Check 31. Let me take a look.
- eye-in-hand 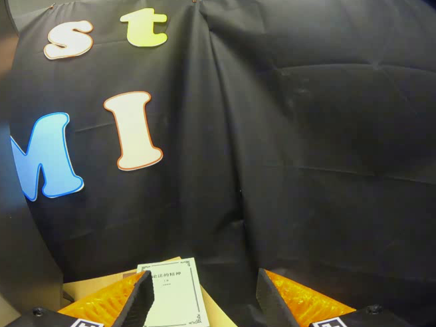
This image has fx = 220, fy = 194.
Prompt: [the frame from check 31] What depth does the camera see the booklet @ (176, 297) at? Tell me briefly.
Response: Roughly 14.4 in.

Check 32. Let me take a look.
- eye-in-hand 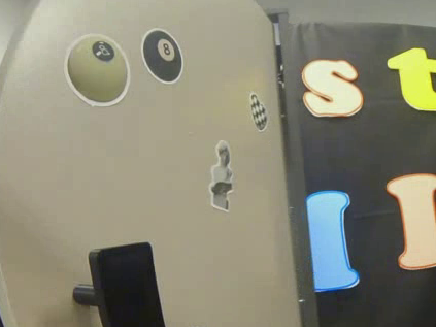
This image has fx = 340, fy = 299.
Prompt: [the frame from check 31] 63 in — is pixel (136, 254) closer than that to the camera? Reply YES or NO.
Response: YES

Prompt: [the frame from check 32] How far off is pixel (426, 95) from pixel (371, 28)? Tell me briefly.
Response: That's roughly 14.2 in.

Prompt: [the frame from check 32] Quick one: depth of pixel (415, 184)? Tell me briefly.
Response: The camera is 32.3 in from pixel (415, 184).

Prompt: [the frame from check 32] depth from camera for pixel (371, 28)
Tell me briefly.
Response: Its depth is about 40.7 in.

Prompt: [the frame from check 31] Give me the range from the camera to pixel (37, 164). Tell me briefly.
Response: Roughly 19.0 in from the viewpoint.

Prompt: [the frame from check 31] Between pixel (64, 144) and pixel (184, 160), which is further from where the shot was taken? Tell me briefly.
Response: It's pixel (184, 160).

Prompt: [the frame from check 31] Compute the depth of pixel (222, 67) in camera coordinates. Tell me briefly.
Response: Somewhere near 30.8 in.

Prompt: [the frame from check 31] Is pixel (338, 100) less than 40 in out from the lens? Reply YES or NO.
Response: YES

